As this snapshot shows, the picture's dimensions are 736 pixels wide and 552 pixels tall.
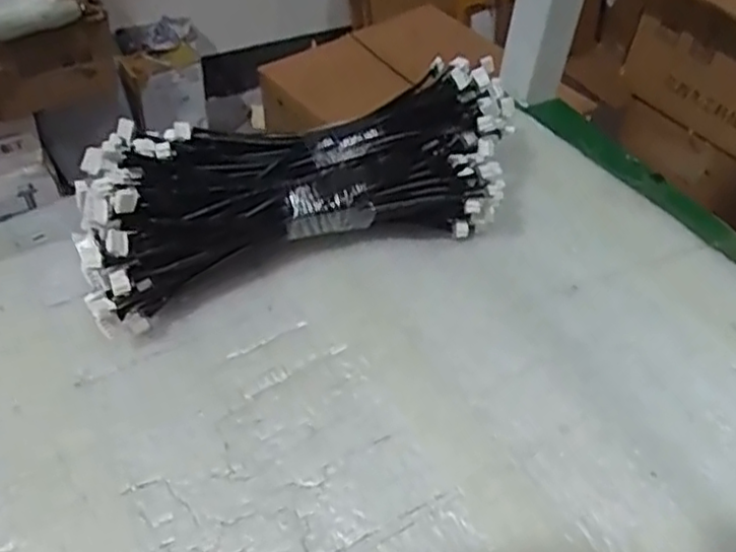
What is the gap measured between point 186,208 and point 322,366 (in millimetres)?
123

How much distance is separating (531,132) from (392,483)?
0.341 m

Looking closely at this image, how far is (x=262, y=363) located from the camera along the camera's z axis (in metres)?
0.406

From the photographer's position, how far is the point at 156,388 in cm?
39.5

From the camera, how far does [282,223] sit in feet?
1.445

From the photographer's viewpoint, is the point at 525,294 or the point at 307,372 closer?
the point at 307,372

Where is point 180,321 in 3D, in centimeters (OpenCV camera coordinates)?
(-11.2, 2.7, 42.4)

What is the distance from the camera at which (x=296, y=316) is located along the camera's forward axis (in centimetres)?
43.2

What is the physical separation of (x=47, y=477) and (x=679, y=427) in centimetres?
33.7

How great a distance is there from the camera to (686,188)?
1632mm

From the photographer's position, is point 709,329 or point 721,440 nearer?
point 721,440

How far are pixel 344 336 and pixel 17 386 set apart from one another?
0.182 m

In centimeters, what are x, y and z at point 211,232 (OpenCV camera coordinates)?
(-9.2, -2.6, 42.1)

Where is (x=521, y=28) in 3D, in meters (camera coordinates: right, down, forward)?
(0.129, -0.209, 0.600)

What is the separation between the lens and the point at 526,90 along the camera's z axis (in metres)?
0.636

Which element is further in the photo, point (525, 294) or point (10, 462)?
point (525, 294)

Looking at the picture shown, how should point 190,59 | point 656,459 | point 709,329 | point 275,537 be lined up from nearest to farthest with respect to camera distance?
point 275,537, point 656,459, point 709,329, point 190,59

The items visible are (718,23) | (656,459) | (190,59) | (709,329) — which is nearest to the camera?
(656,459)

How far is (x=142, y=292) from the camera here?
0.404 meters

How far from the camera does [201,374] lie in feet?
1.320

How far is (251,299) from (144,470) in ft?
0.397

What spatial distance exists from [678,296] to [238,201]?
0.291 meters

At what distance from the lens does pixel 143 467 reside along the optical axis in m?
0.358
